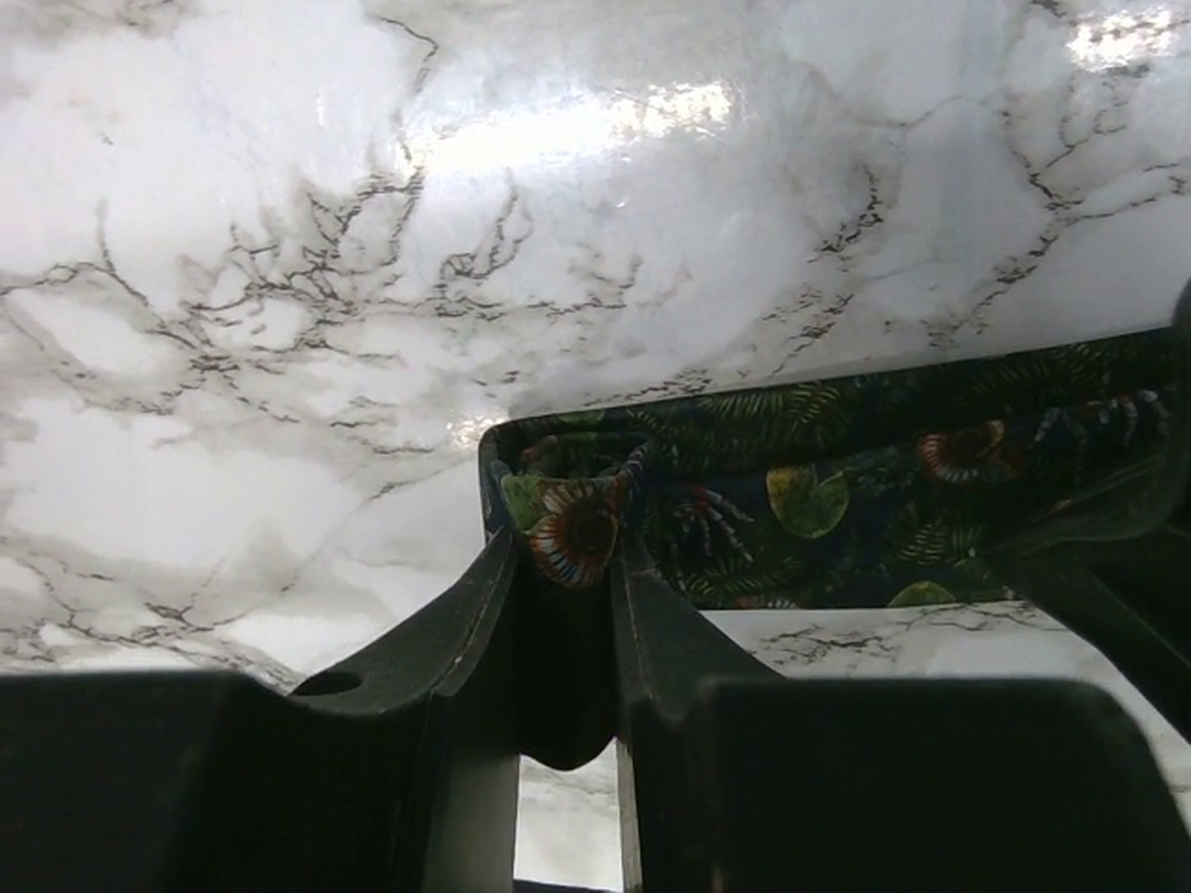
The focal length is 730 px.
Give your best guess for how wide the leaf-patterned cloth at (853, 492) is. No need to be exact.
~5 centimetres
